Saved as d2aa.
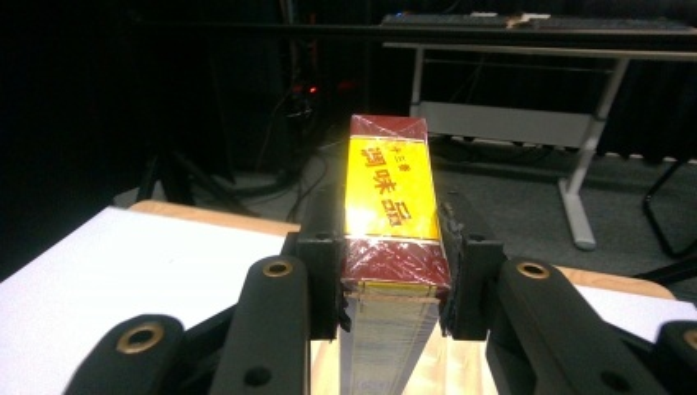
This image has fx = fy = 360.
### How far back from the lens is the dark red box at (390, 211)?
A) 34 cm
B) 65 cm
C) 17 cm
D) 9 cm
D

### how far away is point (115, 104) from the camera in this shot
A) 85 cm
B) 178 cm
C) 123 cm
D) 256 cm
C

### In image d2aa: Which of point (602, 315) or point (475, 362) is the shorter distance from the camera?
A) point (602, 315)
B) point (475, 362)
B

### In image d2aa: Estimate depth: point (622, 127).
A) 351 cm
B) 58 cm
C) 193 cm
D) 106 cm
C

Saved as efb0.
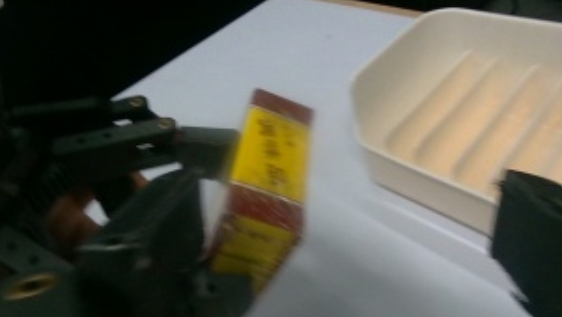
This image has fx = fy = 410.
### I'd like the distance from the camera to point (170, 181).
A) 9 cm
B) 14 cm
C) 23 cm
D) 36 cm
A

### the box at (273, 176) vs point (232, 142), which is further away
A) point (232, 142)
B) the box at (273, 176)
A

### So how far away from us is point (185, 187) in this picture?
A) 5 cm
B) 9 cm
B

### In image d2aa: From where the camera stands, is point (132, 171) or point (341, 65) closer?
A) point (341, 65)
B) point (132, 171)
B

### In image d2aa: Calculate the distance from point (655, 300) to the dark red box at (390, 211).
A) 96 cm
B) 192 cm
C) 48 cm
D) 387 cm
C

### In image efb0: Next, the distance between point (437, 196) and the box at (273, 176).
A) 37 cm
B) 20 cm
B

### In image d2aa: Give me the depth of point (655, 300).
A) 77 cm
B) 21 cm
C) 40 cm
C

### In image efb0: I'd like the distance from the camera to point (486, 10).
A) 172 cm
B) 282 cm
A

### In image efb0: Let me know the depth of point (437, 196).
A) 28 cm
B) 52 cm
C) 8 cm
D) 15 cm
A

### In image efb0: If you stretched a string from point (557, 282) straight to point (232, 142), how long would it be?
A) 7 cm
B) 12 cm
B

